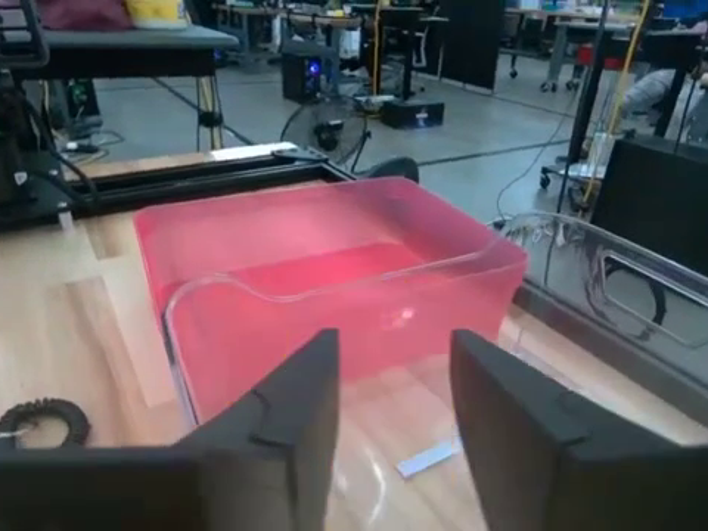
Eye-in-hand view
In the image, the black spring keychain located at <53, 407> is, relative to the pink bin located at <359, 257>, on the left.
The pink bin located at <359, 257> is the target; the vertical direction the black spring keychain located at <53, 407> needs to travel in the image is up.
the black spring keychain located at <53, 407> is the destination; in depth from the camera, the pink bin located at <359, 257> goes closer
